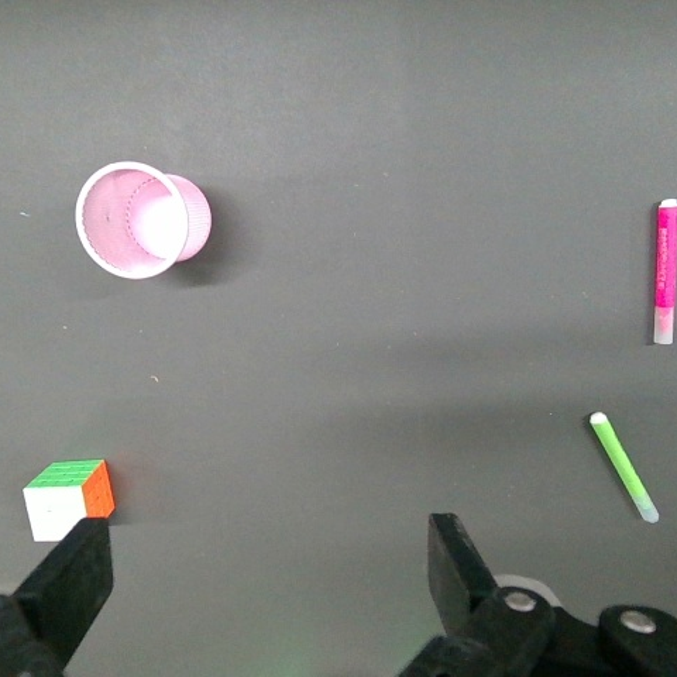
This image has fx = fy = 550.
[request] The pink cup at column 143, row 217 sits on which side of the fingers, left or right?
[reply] left
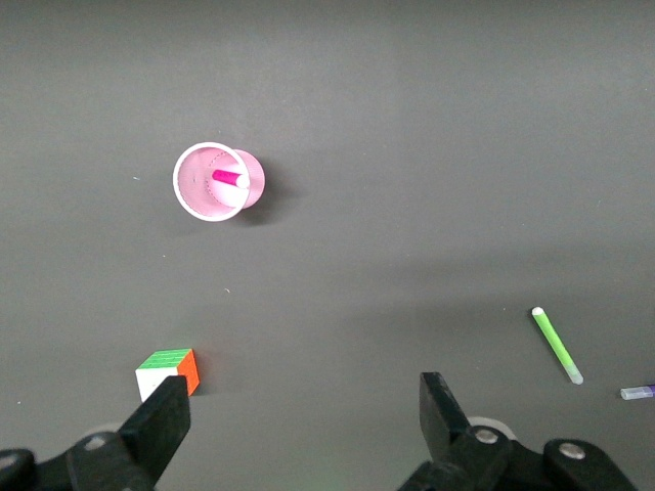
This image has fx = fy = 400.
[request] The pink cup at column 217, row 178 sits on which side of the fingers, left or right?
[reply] left
